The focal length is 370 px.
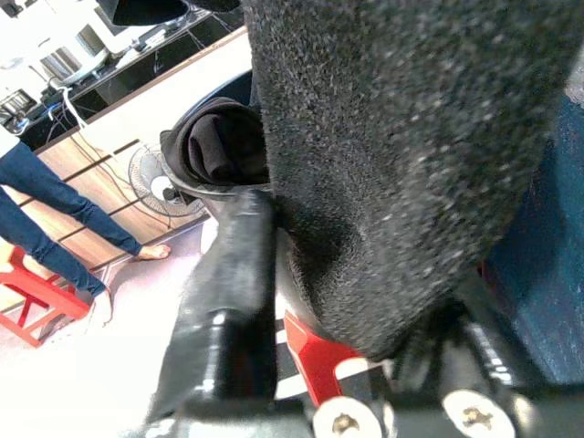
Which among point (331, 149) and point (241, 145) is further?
point (241, 145)

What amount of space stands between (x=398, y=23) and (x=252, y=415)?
69mm

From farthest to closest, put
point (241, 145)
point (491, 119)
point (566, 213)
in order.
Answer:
point (241, 145), point (566, 213), point (491, 119)

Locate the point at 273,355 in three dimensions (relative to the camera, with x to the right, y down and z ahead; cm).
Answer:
(-0.3, 2.6, 6.6)

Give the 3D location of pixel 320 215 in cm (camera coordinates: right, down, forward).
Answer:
(0.6, 0.0, 7.8)

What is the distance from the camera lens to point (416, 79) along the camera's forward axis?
0.065 metres

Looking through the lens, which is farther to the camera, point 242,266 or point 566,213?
point 566,213

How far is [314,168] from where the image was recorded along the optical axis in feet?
0.237

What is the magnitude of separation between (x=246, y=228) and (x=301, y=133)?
0.84 inches

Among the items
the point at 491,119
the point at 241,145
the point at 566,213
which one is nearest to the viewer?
the point at 491,119

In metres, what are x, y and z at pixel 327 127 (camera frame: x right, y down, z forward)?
(0.006, -0.015, 0.065)

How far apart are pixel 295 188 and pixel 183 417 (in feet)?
0.156

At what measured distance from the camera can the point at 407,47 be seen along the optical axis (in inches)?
2.53

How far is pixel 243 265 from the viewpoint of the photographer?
0.064 meters

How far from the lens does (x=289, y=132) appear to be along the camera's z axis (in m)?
0.072

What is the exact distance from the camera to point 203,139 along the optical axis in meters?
0.300

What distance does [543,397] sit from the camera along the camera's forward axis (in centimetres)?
5.6

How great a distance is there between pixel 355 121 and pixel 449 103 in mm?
16

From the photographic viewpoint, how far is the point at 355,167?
0.065 metres

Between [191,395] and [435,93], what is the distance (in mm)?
67

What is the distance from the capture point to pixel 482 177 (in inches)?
2.66

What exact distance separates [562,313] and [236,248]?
0.944ft
